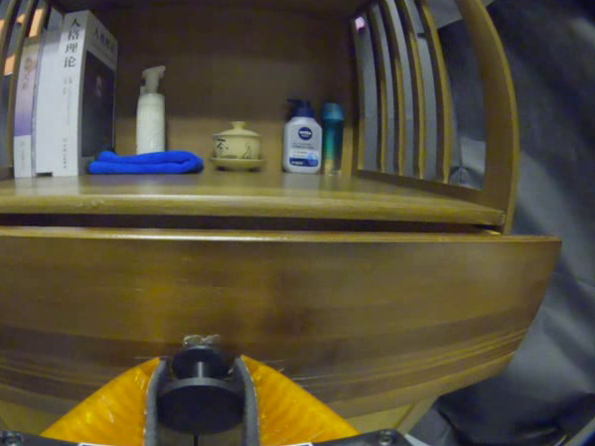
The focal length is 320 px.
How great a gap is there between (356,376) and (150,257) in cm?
15.2

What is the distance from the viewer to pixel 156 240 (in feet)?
0.430

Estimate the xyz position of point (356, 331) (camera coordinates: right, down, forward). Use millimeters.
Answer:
(36, 68, 171)

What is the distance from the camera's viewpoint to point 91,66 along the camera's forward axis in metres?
0.351

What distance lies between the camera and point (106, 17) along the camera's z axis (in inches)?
16.38

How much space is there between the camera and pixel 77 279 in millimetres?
122

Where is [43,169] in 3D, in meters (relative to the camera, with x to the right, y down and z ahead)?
(-0.341, -0.093, 0.333)

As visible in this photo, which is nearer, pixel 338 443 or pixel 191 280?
pixel 338 443

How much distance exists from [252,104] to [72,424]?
24.04 inches

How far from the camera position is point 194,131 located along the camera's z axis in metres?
0.552

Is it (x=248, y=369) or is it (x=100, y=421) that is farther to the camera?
(x=248, y=369)

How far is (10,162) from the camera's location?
1.009ft

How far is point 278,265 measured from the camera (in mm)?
148

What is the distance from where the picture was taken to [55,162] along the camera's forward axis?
338mm

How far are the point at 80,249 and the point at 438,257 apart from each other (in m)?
0.191

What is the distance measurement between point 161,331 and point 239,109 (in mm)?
530

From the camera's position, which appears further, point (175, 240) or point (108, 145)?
point (108, 145)

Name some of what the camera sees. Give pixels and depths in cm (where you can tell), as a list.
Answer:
- drawer (201, 302): 14.1 cm
- table (197, 200)
